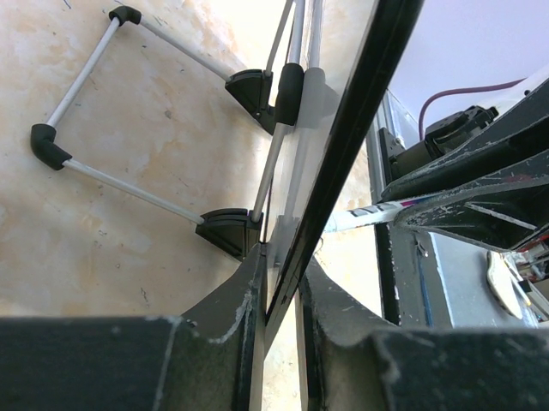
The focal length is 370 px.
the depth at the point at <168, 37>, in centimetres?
The camera is 31.4cm from the point at <168, 37>.
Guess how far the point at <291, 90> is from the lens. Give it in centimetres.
It's roughly 14.6cm from the lens.
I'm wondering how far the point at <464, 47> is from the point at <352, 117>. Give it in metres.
roughly 0.803m
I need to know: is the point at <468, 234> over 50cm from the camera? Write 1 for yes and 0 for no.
0
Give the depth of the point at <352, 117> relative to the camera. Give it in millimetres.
Approximately 65mm.
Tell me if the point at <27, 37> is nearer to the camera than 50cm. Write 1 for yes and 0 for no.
1
